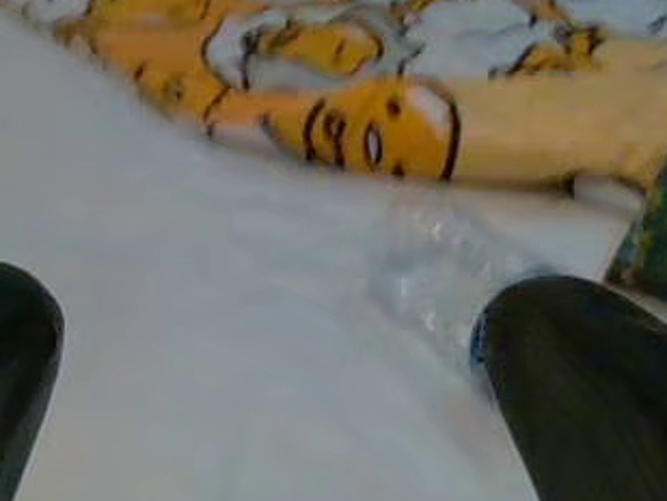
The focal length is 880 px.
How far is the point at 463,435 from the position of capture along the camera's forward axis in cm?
40.5

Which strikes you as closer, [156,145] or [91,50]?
[156,145]

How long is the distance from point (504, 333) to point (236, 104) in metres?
0.548

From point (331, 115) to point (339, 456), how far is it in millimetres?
267

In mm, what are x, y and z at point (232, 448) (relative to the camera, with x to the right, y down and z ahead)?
(-45, 88, 391)

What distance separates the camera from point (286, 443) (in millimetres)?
394

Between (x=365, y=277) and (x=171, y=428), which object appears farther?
(x=365, y=277)

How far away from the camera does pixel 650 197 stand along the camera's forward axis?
523mm

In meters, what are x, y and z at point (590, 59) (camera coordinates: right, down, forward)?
(0.201, -0.152, 0.735)

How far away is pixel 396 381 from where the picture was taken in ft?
1.414

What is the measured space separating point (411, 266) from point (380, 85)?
5.79 inches

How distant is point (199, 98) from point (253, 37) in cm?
13.2

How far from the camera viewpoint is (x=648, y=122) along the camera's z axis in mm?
570

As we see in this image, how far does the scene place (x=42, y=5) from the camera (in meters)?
0.857

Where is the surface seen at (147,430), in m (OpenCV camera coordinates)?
(-0.085, 0.083, 0.396)

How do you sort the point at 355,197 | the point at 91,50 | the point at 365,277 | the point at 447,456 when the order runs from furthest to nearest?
the point at 91,50 → the point at 355,197 → the point at 365,277 → the point at 447,456

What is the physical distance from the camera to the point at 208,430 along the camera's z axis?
1.309ft

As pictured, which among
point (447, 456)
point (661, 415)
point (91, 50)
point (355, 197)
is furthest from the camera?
point (91, 50)

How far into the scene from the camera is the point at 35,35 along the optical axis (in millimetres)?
818

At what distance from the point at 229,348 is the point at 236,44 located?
1.273 feet

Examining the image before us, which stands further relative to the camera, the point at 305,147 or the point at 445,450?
the point at 305,147

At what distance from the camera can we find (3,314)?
0.089 metres

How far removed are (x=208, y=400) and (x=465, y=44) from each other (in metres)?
0.455
